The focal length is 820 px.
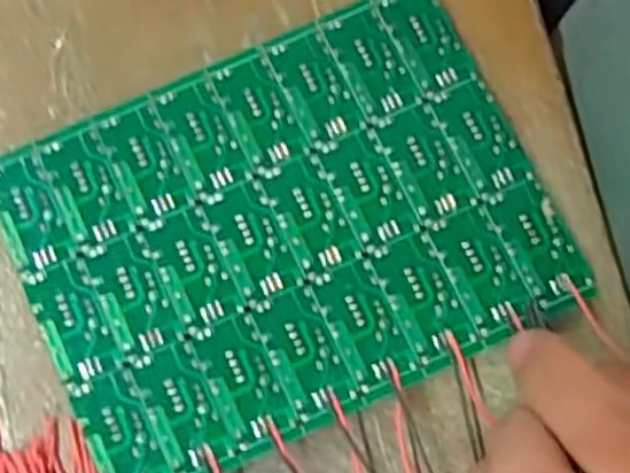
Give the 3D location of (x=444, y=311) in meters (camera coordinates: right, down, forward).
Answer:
(0.038, 0.022, 0.249)

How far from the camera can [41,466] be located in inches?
9.48

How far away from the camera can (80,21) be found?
0.904 ft

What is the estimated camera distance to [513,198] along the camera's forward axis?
0.257 m

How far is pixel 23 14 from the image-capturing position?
274mm

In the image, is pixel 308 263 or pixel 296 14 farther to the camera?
pixel 296 14

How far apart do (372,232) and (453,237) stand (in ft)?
0.081

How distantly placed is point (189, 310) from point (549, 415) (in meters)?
0.103

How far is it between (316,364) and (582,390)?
0.241 feet

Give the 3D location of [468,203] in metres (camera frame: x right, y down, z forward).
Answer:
(0.047, -0.010, 0.256)

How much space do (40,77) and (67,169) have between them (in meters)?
0.041

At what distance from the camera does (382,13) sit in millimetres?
267

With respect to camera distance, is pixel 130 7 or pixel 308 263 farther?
pixel 130 7

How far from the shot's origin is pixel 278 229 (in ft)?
0.821

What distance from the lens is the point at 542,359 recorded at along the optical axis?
0.225 meters

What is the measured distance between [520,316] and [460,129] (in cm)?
6.0

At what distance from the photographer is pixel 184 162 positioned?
25.3 centimetres

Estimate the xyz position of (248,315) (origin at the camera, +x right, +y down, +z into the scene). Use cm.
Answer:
(-2.0, 2.3, 24.5)

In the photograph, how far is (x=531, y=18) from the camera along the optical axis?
0.931ft

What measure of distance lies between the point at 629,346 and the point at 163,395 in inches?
5.64

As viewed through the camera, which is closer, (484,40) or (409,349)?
(409,349)
